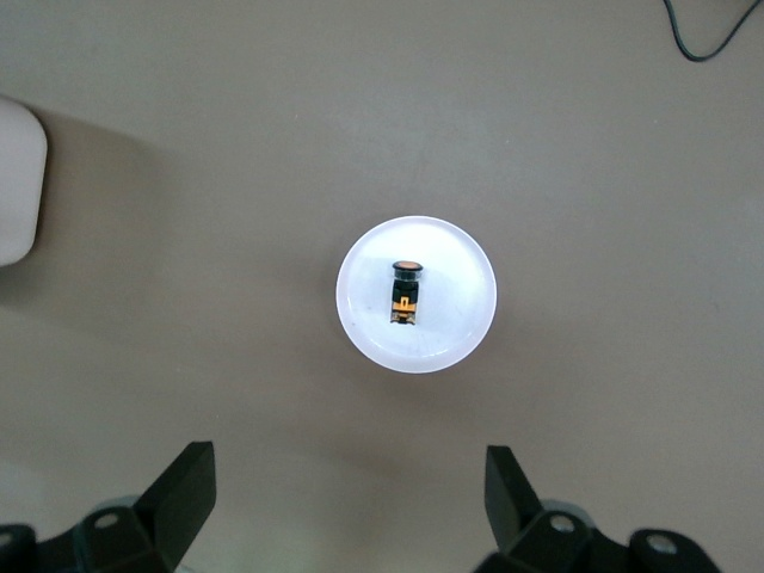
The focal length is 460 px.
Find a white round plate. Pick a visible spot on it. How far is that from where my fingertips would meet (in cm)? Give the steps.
Where the fingertips would meet: pixel (354, 456), depth ≈ 16.4 cm
White round plate: pixel (457, 283), depth ≈ 54.3 cm
Ahead = object depth - fingertip depth = 54.3 - 16.4 = 37.9 cm
Right of the fingertips ≈ 9.6 cm
Down from the fingertips ≈ -6.6 cm
Distance = sqrt(ahead^2 + right^2 + down^2) = sqrt(37.9^2 + 9.6^2 + (-6.6)^2) = 39.7 cm
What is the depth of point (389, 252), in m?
0.543
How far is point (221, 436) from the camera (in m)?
0.605
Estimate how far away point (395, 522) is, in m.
0.604
